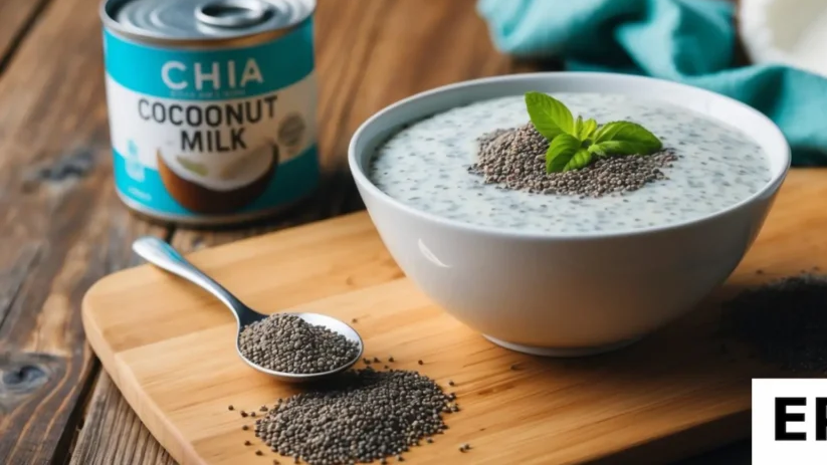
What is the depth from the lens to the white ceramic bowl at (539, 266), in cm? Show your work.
Opposite edges: (348, 164), (788, 164)
Real size parallel to the image plane ≈ 14.1 cm
Size in pixels = 788 − 348 = 440 px
Focal length ≈ 1810 px
Distance = focal length × real size ÷ size in pixels = 1810 × 14.1 ÷ 440 = 58.0 cm
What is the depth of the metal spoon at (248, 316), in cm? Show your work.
Opposite edges: (131, 247), (363, 352)
Real size parallel to the image plane ≈ 9.1 cm
Size in pixels = √((363 − 131)² + (352 − 247)²) = 255 px
Distance = focal length × real size ÷ size in pixels = 1810 × 9.1 ÷ 255 = 64.6 cm
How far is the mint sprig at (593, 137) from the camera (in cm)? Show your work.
Opposite edges: (524, 95), (662, 149)
Real size parallel to the image plane ≈ 5.1 cm
Size in pixels = √((662 − 524)² + (149 − 95)²) = 148 px
Distance = focal length × real size ÷ size in pixels = 1810 × 5.1 ÷ 148 = 62.4 cm
